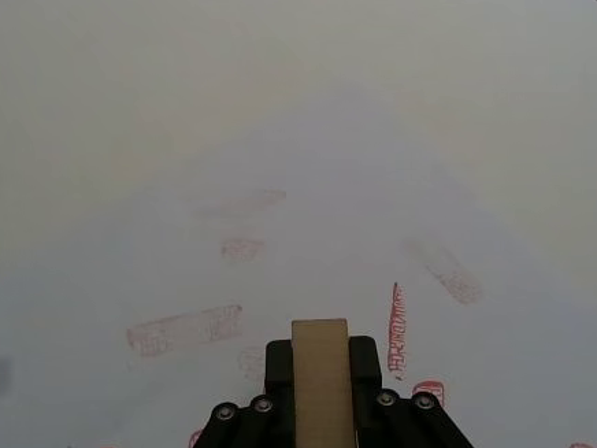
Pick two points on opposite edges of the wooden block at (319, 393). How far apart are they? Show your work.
True span ~ 1.6 cm
Edge pixels: (295, 394), (351, 392)
Span in pixels = sqrt((351 - 295)**2 + (394 - 392)**2) = 56 px
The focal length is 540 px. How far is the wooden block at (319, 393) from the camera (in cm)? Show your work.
Distance from the camera = focal length * true span / span in pixels = 540 * 1.6 / 56 = 15.4 cm
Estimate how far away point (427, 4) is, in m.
0.28
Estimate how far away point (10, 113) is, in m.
0.23
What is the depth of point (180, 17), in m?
0.26
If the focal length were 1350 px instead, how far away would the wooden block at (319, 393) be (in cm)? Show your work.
Distance from the camera = focal length * true span / span in pixels = 1350 * 1.6 / 56 = 38.6 cm
